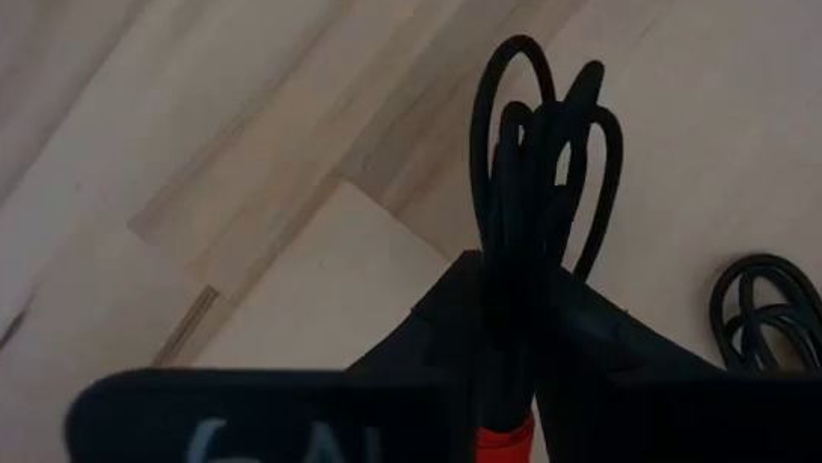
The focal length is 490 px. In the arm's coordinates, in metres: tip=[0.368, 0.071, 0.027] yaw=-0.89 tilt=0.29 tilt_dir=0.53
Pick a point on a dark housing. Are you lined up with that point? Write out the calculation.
Dark housing: at (281, 426)
Spot straight below the gripper: (494, 252)
Offset right in the image ≈ -0.026 m
Offset up in the image ≈ 0.008 m, after correcting for the viewing angle (in raw pixels, the point is below the landing spot)
Image right, in the arm's axes = (cos(yaw), sin(yaw)) = (cos(-0.89), sin(-0.89)) = (0.629, -0.777)
Image up, in the arm's axes = (-sin(yaw), cos(yaw)) = (0.777, 0.629)
Move = offset right × image right + offset up × image up = -0.026 × (0.629, -0.777) + 0.008 × (0.777, 0.629) = (-0.010, 0.025) m
Target = tip + move = (0.368, 0.071) + (-0.010, 0.025) = (0.358, 0.096) m
Length of the move = √((-0.010)² + 0.025²) = 0.027 m
Lined up (within 0.02 m)? 0.027 ≥ 0.02, so no
